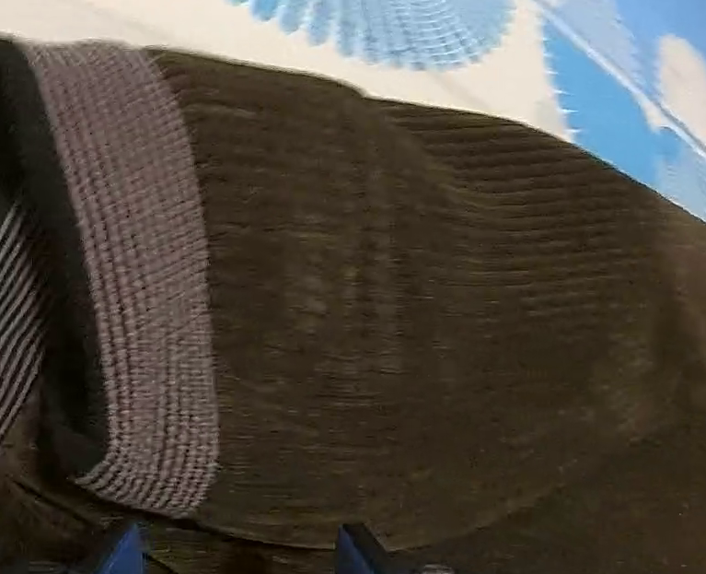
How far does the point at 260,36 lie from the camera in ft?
0.91

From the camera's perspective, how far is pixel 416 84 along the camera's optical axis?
32.9 centimetres

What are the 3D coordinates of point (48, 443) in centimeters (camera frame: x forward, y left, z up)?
(12.9, 6.2, -3.2)

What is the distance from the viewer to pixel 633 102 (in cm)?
48.5

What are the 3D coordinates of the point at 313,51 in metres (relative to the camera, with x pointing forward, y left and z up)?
(0.294, 0.015, 0.105)

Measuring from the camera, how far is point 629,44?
521 mm

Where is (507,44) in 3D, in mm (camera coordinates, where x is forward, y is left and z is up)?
(396, -97, 147)

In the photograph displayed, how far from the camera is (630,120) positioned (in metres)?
0.47

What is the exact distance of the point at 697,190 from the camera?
0.51m

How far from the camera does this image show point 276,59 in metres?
0.28

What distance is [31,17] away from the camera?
21.9 centimetres

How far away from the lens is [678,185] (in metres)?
0.49
